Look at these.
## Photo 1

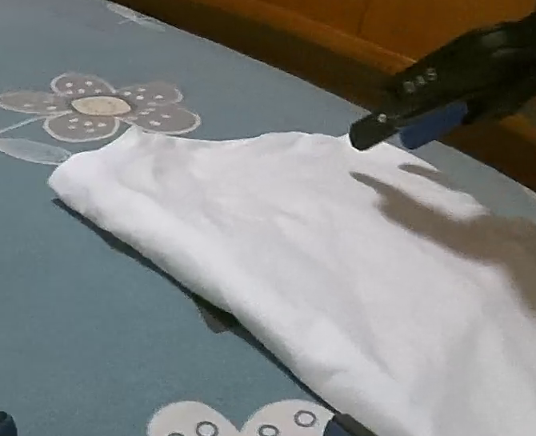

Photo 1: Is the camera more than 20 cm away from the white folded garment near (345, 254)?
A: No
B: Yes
B
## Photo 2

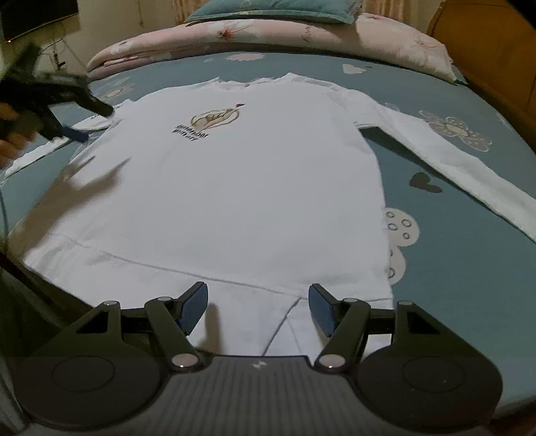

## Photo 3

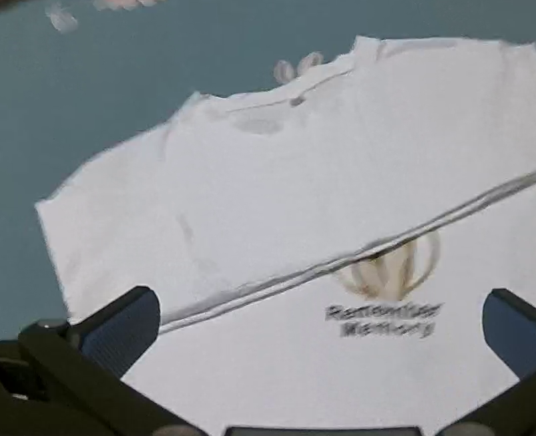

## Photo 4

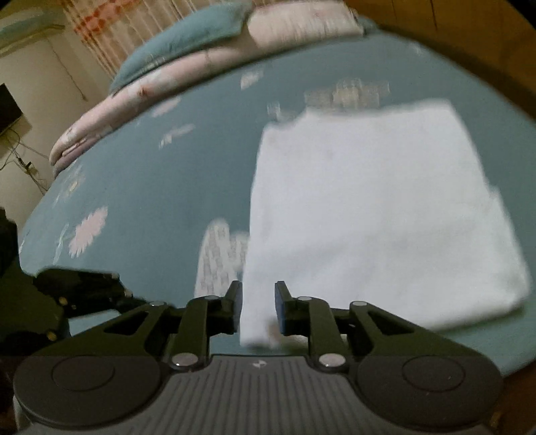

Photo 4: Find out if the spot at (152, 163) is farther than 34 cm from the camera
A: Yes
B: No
A
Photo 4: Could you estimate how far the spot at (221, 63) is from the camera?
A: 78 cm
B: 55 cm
A
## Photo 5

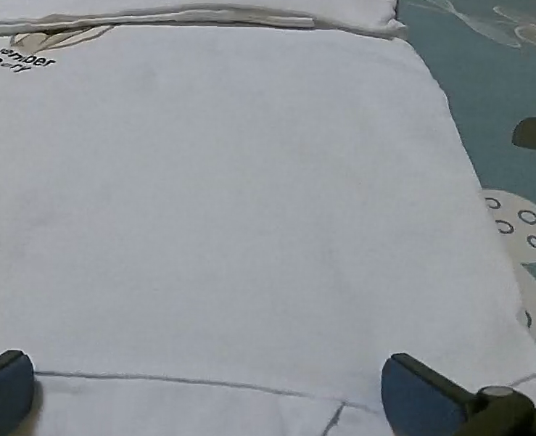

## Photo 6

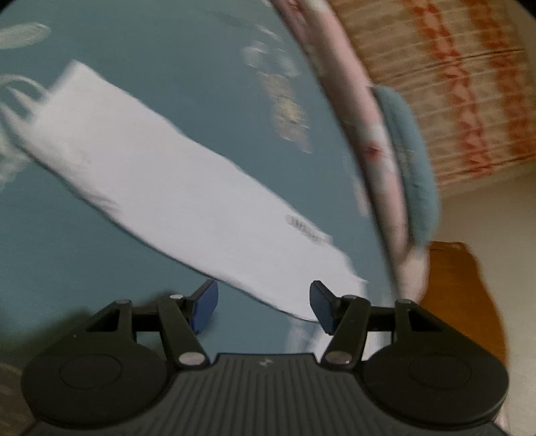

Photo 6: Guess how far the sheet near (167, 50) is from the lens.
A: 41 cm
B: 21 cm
B
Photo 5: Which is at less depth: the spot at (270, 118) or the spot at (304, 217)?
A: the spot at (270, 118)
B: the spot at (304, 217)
B
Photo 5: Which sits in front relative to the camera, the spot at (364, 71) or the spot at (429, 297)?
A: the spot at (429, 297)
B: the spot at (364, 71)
A
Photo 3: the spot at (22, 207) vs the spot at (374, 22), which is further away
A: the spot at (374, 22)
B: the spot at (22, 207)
A
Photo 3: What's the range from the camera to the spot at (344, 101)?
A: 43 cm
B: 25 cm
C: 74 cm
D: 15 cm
A
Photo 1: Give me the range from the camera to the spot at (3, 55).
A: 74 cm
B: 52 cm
B
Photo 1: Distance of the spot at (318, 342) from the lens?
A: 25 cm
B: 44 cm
A
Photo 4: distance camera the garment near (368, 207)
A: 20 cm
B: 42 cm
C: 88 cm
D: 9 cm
A
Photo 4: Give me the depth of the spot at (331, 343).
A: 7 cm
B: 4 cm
A
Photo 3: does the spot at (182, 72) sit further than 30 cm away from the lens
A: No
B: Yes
B
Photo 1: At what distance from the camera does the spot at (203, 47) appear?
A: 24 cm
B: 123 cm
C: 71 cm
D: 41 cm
C
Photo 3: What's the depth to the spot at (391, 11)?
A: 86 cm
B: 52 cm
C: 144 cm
B
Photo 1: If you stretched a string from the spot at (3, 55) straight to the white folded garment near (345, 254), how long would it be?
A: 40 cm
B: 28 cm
A
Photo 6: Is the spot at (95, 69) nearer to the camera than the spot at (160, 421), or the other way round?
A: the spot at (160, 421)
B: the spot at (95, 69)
A
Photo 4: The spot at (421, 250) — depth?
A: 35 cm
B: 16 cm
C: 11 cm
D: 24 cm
B
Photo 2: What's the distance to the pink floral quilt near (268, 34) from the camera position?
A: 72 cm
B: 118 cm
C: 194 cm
A
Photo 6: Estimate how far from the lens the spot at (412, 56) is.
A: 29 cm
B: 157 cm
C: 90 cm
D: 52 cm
B
